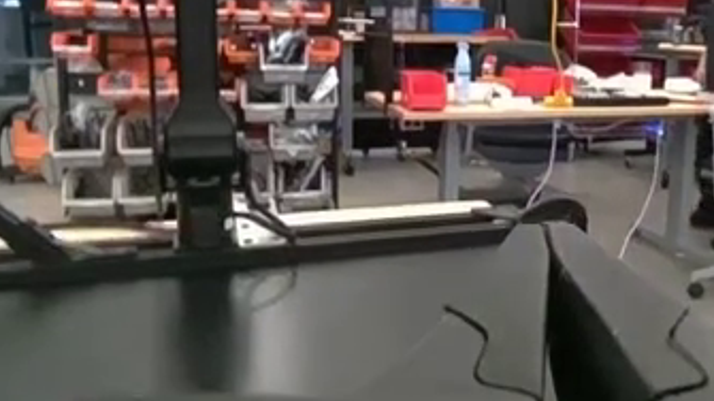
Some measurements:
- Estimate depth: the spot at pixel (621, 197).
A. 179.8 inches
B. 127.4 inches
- B
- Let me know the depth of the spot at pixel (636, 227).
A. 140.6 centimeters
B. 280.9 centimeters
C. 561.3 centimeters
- B
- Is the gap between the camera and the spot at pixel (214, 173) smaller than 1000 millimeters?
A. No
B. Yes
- B
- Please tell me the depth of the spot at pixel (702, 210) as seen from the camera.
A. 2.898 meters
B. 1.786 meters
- A
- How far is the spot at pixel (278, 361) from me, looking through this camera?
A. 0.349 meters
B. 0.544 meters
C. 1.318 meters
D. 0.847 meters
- B
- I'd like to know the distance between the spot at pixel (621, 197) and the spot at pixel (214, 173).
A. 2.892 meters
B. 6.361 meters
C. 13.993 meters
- A
